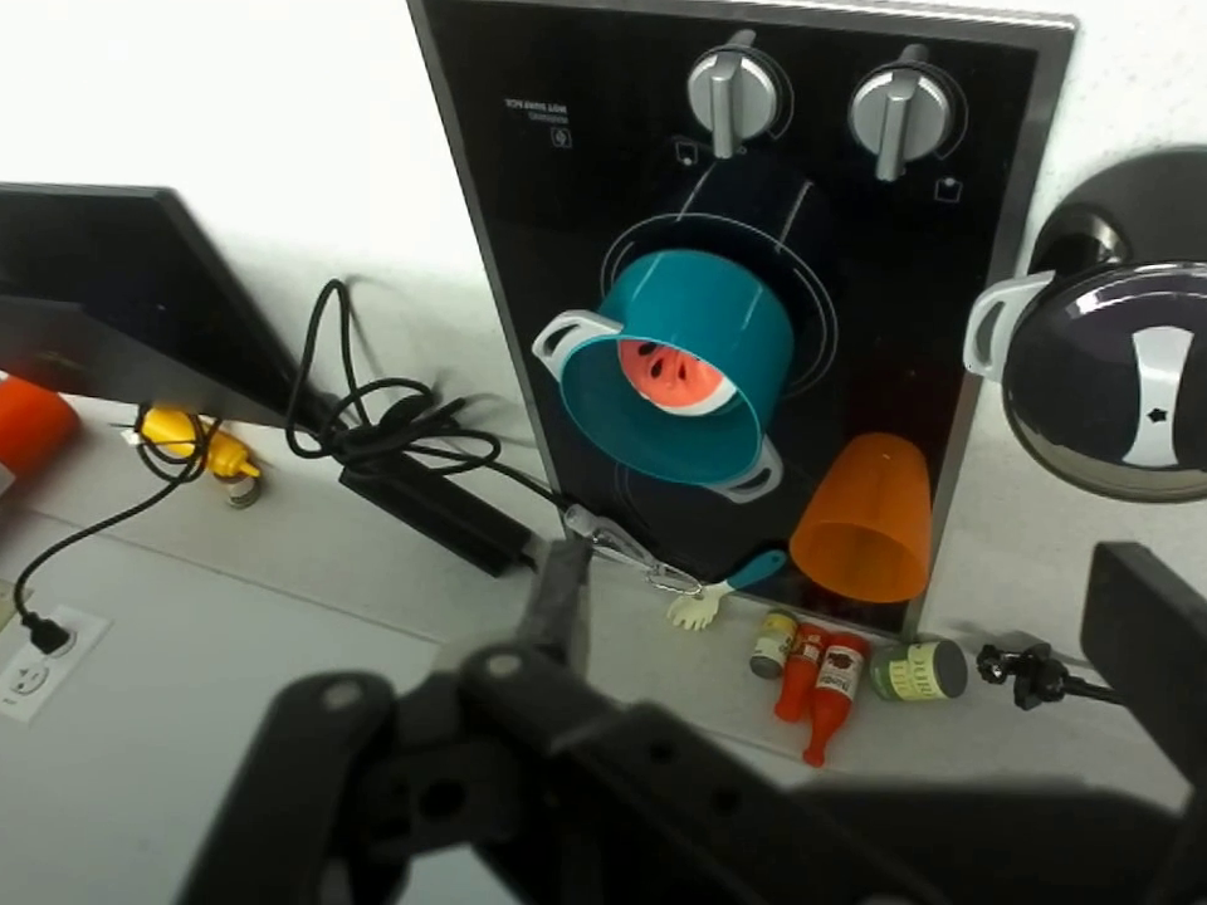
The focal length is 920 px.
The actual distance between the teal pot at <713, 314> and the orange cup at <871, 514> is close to 142mm.
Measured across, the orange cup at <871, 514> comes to 75mm.
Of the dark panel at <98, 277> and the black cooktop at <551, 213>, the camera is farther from the dark panel.
